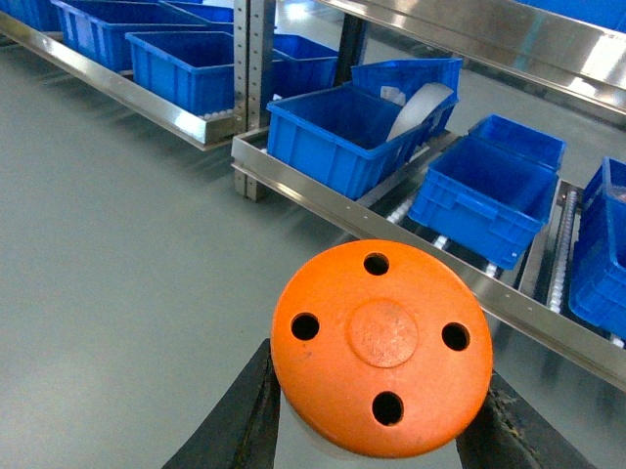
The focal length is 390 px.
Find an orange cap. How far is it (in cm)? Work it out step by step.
Location: (380, 348)
Edge pixels: (272, 349), (490, 349)
Apparent size = 490 − 272 = 218 px
Real size ≈ 4.1 cm
Distance from the camera = focal length × real size / apparent size = 390 × 4.1 / 218 = 7.3 cm
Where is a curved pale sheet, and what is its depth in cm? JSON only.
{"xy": [419, 106], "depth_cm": 132.2}
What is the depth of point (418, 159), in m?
1.442
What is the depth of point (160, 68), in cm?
131.9
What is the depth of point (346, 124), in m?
1.521
